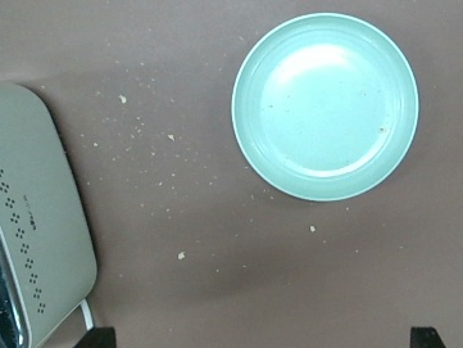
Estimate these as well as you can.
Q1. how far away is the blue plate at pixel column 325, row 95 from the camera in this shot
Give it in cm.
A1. 54.2 cm

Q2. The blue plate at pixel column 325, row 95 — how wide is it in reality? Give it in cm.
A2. 19.7 cm

